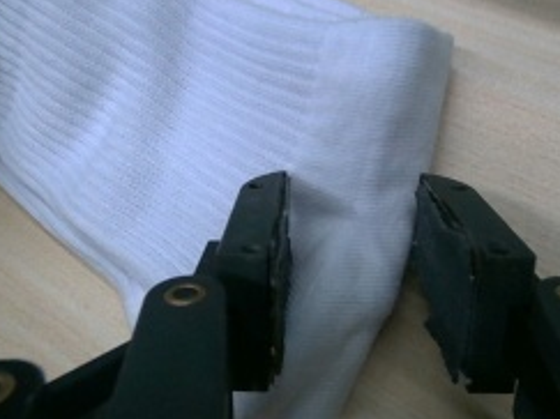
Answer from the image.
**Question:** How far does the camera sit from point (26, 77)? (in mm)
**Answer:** The camera is 130mm from point (26, 77).

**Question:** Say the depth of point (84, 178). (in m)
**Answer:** Approximately 0.118m.

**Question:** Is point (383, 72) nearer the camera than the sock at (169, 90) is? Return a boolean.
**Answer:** true

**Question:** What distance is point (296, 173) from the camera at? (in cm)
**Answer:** Approximately 9.4cm.

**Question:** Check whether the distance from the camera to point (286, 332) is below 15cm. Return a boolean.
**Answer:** true

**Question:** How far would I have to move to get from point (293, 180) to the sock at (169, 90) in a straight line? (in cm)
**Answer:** Estimated: 3.8cm.

